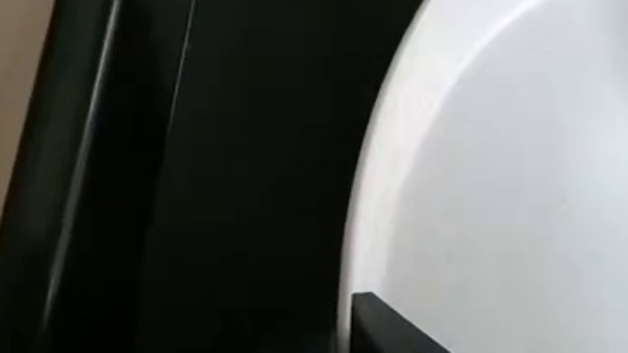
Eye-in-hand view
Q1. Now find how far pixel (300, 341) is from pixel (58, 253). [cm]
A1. 3.7 cm

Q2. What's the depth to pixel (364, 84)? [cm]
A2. 12.4 cm

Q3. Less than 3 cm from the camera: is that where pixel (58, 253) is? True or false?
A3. False

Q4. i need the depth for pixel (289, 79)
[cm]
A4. 11.8 cm

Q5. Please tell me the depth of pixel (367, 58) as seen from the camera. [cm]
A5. 12.5 cm

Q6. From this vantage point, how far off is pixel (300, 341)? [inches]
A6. 3.2 in

